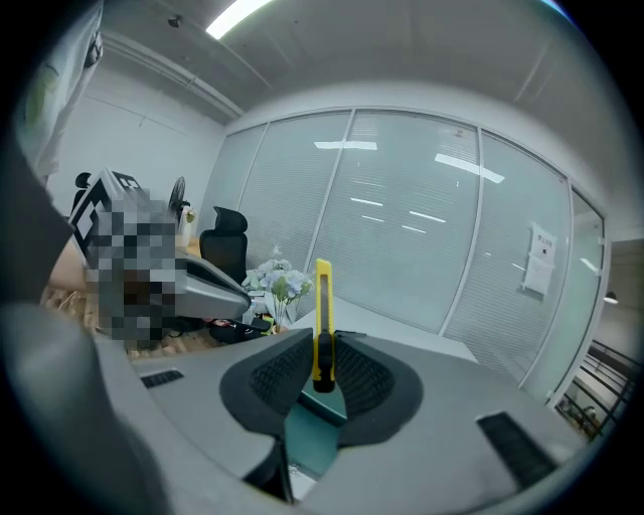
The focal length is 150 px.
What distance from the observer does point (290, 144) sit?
53.53 inches

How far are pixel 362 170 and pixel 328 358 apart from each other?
124.0 cm

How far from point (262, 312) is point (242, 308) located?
0.99 meters

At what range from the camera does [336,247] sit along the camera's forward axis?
1132 mm

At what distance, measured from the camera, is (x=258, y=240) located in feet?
4.85

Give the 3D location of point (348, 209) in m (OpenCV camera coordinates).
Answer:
(0.200, -0.332, 1.101)

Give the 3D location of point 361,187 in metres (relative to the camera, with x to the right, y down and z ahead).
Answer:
(0.298, -0.498, 1.063)

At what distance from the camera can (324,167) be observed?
119.0 cm

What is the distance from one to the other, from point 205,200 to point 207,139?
1082 mm

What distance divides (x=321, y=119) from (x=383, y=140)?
28.05 inches

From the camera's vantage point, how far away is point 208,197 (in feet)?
6.54

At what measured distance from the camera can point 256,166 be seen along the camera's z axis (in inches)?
61.02

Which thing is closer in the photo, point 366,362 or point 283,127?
point 366,362

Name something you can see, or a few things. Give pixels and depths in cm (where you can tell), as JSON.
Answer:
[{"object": "green box", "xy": [320, 410]}, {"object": "knife", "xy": [323, 320], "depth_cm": 11.1}]

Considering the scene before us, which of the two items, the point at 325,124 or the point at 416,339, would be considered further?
the point at 325,124

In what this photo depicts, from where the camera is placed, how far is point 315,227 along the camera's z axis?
3.958ft

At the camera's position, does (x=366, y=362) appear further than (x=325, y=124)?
No

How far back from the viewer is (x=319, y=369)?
10.0 centimetres
